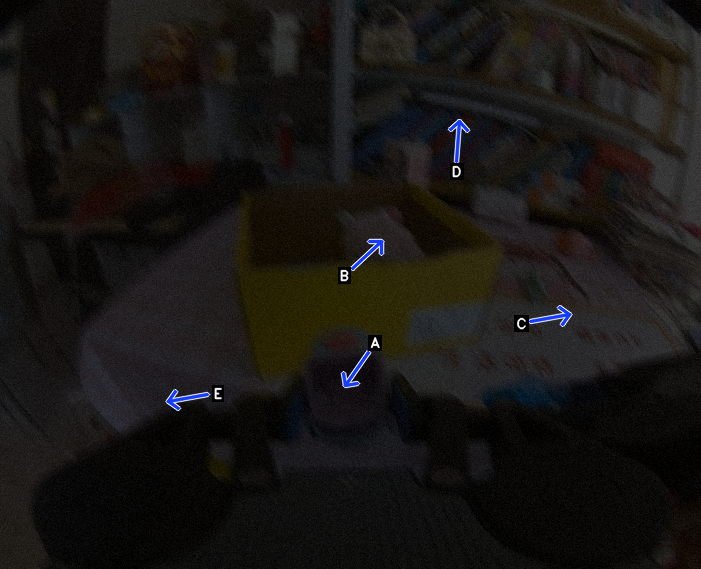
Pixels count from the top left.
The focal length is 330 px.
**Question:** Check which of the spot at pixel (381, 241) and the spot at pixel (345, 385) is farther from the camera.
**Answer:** the spot at pixel (381, 241)

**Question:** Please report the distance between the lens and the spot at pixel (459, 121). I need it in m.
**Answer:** 0.687m

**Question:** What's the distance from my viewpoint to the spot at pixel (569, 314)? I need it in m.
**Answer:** 0.399m

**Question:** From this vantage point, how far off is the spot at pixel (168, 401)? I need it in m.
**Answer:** 0.344m

